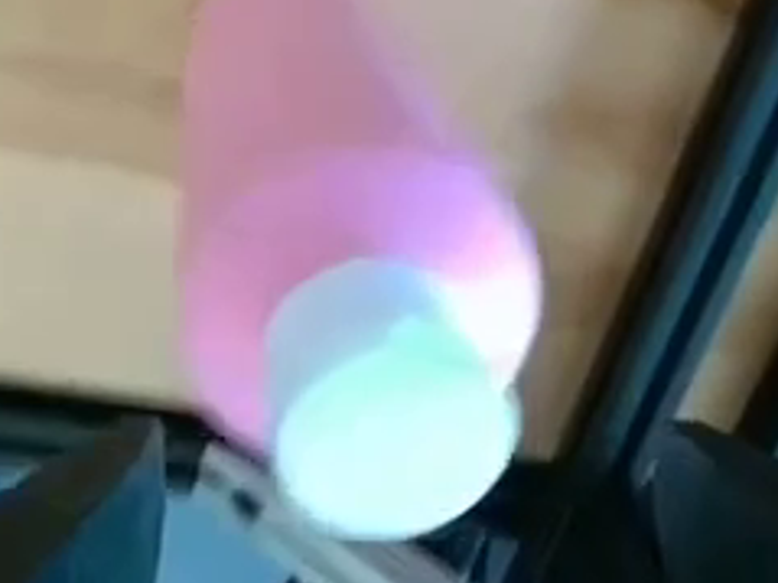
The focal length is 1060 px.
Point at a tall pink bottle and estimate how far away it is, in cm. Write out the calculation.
Position in the image: (362, 262)
Edges: (183, 245), (532, 245)
Size in pixels = 532 - 183 = 349 px
Real size ~ 4.7 cm
Distance = focal length * real size / size in pixels = 1060 * 4.7 / 349 = 14.3 cm
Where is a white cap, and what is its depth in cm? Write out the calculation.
Position in the image: (389, 402)
Edges: (296, 291), (449, 518)
Size in pixels = sqrt((449 - 296)**2 + (518 - 291)**2) = 274 px
Real size ~ 3.2 cm
Distance = focal length * real size / size in pixels = 1060 * 3.2 / 274 = 12.4 cm
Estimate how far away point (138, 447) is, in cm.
9.6
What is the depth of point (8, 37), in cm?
25.1
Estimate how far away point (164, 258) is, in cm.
28.3
